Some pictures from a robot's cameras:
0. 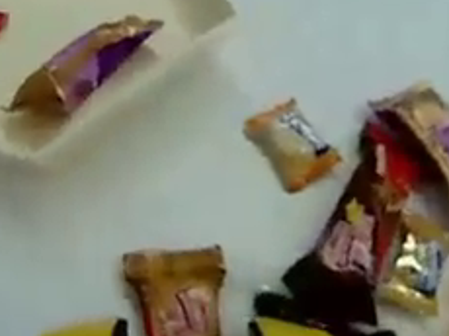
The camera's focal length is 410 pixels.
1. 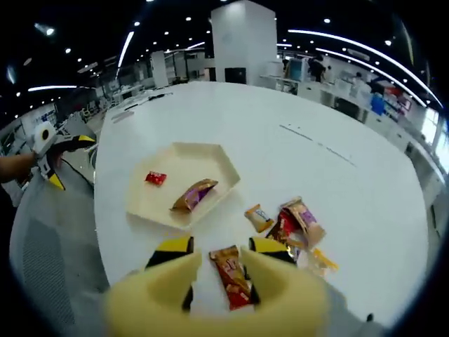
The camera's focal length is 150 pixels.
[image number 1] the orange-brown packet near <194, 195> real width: 1 in
